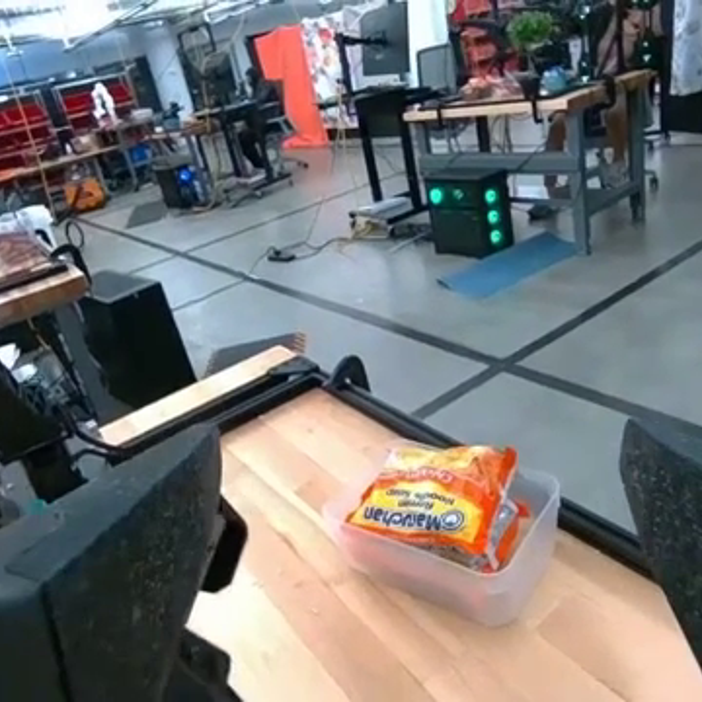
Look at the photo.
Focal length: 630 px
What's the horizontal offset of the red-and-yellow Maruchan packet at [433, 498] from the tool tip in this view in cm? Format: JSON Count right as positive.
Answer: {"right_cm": 5.2}
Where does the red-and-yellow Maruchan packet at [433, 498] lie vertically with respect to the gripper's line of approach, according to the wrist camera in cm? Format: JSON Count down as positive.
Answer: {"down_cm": 24.8}
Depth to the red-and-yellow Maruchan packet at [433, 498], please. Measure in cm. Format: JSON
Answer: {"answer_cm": 53.0}
